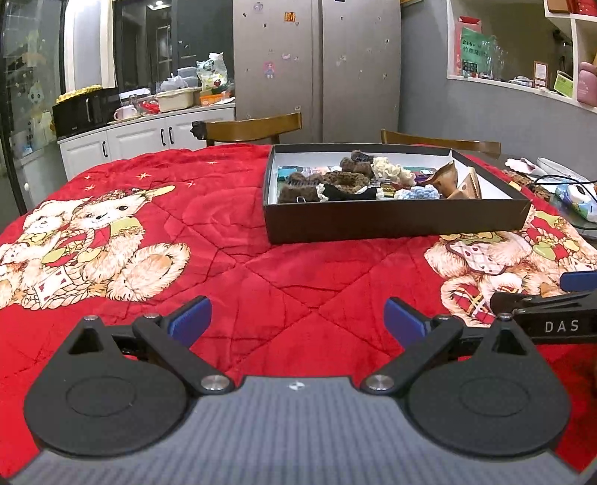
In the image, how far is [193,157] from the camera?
0.504 meters

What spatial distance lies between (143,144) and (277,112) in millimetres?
948

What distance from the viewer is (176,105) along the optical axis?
62.21 inches

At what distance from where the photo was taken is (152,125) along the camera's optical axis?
60.54 inches

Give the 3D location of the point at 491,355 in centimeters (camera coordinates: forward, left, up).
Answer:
(6.1, -5.6, -3.5)

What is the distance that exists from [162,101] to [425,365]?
198.4 cm

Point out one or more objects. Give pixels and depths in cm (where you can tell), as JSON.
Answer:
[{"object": "glass cabinet", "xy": [22, 75]}, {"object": "red blanket", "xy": [261, 224]}, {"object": "refrigerator doors", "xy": [313, 69], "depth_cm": 125.9}]

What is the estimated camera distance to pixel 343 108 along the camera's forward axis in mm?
1392

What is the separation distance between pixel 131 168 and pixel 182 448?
0.595 meters

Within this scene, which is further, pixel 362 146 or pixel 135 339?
pixel 362 146

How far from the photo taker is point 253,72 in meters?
1.213

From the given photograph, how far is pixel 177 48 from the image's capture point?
5.503ft

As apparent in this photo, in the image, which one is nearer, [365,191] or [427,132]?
[365,191]

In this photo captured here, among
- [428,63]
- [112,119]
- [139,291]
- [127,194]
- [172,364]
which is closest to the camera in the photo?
[172,364]

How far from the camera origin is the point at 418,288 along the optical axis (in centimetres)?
20.2

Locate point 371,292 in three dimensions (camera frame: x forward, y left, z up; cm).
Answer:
(20.3, -5.5, -4.3)

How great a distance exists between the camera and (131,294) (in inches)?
7.72
